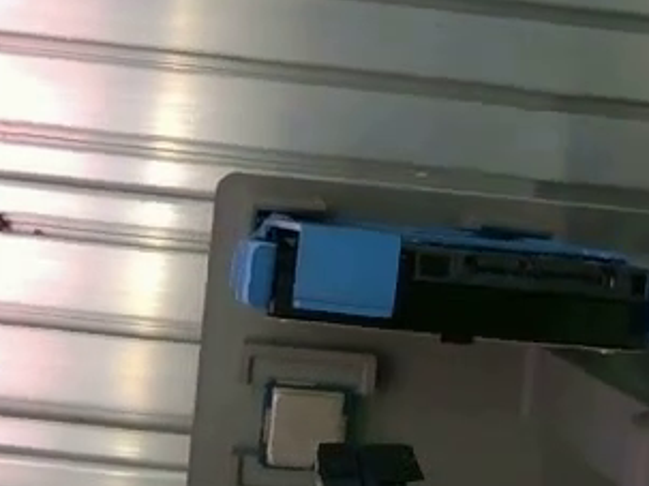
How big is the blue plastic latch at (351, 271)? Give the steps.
Physical size ≈ 2.6 cm
Edge pixels: (296, 264), (398, 277)
Size in the image = √((398 - 296)² + (277 - 264)²) = 103 px
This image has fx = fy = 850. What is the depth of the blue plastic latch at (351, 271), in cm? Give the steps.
Distance = focal length · physical size / size in the image = 850 · 2.6 / 103 = 21.5 cm
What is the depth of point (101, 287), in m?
0.374
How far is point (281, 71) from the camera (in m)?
0.383
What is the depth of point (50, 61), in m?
0.378
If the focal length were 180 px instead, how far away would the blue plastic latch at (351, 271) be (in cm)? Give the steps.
Distance = focal length · physical size / size in the image = 180 · 2.6 / 103 = 4.5 cm
